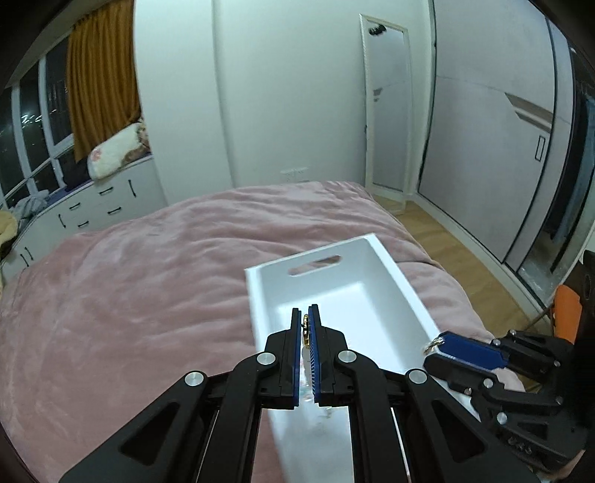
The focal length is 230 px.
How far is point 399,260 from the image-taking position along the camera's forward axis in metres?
0.41

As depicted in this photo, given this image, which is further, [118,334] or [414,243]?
[414,243]

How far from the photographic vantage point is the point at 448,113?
3.470 ft

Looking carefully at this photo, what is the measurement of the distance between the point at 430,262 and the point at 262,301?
33.8cm

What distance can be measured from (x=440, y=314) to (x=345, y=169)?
1.28 metres

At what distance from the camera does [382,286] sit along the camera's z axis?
299 mm

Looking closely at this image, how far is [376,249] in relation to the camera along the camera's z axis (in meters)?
0.29

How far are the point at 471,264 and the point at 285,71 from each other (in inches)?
61.35

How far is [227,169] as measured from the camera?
3.511 ft

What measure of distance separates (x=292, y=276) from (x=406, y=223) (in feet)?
4.63

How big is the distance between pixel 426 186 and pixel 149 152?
6.595 ft

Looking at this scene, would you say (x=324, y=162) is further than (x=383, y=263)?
Yes

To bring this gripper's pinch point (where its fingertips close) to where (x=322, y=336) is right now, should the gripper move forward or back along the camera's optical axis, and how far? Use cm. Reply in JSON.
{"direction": "back", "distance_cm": 3.3}

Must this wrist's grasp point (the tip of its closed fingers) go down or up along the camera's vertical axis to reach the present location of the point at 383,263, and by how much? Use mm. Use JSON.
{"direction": "up", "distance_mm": 25}

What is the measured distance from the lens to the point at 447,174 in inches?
50.77

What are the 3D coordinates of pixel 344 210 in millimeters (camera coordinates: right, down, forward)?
(100, -101, 499)

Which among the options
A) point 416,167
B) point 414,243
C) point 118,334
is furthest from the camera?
point 416,167

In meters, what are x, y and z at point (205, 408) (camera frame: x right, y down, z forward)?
(-0.032, 0.052, 0.060)

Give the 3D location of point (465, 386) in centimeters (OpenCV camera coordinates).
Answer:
(9.9, 7.9, 9.3)

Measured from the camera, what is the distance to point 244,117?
99.7 cm

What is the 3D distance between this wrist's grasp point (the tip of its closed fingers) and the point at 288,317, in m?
0.23

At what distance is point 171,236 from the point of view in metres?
0.50

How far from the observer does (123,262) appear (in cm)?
45.0

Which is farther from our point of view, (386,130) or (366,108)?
(386,130)

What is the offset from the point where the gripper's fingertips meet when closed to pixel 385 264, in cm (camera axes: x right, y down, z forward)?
(10.8, -2.4, 14.2)

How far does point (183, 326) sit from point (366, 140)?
1.42 meters

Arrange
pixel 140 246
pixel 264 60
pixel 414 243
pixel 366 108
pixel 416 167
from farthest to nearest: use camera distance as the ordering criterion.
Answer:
pixel 416 167 → pixel 366 108 → pixel 264 60 → pixel 140 246 → pixel 414 243
